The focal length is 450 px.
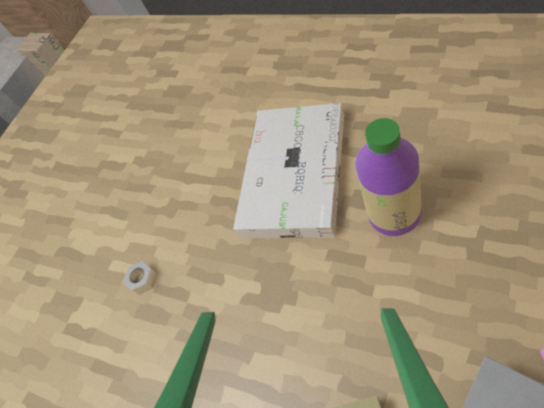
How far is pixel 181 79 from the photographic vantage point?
2.423ft

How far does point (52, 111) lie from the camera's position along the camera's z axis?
31.29 inches

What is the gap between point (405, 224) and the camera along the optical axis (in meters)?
0.47

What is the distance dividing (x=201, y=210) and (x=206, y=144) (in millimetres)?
108

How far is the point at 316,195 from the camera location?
518mm

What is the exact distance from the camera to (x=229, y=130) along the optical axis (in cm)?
64.9

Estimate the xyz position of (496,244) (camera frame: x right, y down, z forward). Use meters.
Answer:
(0.231, 0.042, 0.452)

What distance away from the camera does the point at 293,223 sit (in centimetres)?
50.9

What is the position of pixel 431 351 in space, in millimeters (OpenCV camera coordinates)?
(151, 140, 421)

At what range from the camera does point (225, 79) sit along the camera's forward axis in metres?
0.71

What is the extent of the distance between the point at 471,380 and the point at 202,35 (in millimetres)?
662

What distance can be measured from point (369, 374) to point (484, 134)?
30.6 centimetres

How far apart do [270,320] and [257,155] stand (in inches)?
8.17

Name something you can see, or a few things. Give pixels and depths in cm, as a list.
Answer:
- nut [136, 274]: 56.0 cm
- bottle [389, 178]: 40.4 cm
- box [291, 173]: 54.5 cm

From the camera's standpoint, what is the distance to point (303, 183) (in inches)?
20.96
